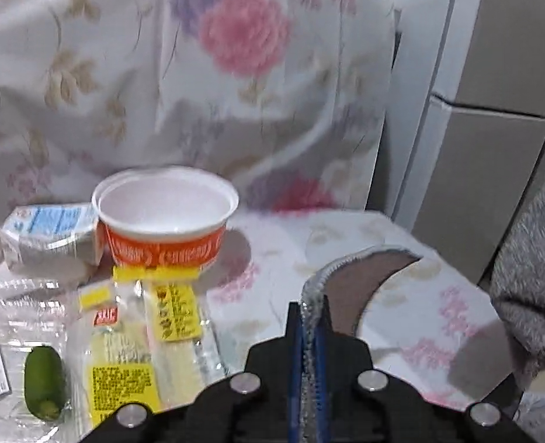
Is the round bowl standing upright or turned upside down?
The bowl is standing upright with its opening facing upwards.

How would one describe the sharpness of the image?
Somewhat soft and grainy

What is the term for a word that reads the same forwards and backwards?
A palindrome

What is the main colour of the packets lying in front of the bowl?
Yellow and clear

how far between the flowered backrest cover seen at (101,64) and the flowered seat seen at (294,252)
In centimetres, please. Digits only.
29.8

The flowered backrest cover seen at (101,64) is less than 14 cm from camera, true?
nope

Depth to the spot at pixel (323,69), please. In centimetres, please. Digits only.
41.6

